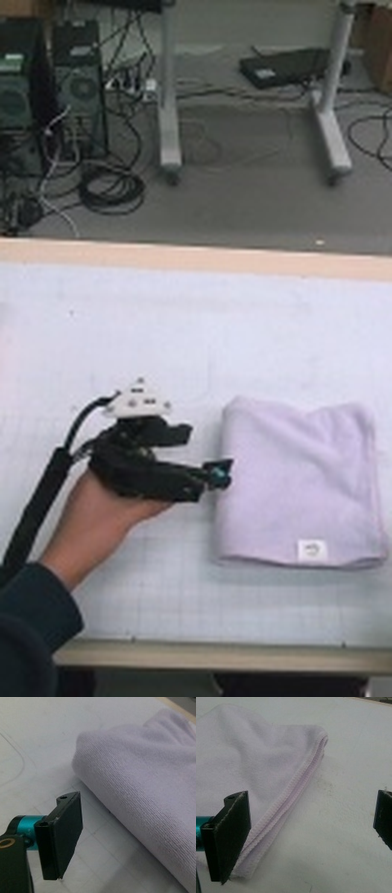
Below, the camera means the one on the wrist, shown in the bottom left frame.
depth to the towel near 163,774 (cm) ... 14.9
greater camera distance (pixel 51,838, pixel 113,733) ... pixel 113,733
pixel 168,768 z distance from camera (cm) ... 15.7
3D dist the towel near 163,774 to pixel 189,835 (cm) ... 5.7
